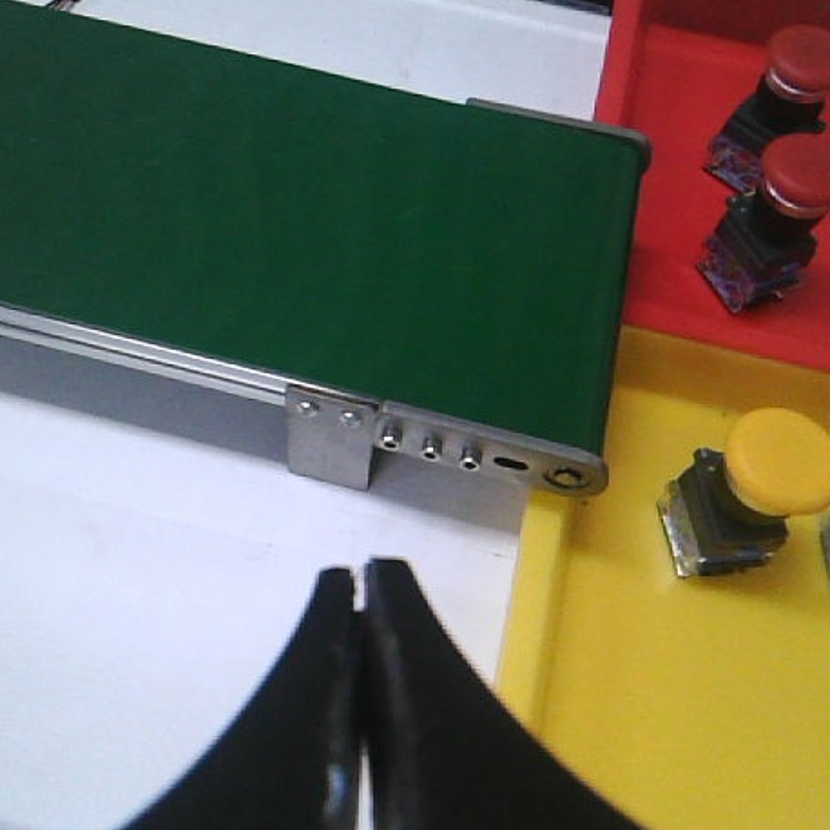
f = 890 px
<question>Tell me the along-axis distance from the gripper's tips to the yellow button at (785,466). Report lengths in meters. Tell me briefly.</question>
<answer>0.163 m more.</answer>
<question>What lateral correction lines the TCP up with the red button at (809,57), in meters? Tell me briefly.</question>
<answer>Approximately 0.187 m to the right.</answer>
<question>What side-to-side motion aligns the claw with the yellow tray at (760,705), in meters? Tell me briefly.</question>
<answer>0.139 m to the right or so.</answer>
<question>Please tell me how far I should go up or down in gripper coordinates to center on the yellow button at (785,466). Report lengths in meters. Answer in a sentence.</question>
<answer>Shift 0.052 m down.</answer>
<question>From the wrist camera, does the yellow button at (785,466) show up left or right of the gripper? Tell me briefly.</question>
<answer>Right, as far as I can tell.</answer>
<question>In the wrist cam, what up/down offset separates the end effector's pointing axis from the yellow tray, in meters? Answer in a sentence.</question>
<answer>Go 0.147 m down.</answer>
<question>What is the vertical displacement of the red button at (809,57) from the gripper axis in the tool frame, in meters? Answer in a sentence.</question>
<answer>Offset is 0.069 m up.</answer>
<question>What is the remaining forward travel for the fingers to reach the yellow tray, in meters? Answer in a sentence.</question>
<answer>The yellow tray is 0.165 m ahead.</answer>
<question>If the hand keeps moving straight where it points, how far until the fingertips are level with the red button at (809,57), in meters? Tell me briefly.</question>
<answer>0.314 m or so.</answer>
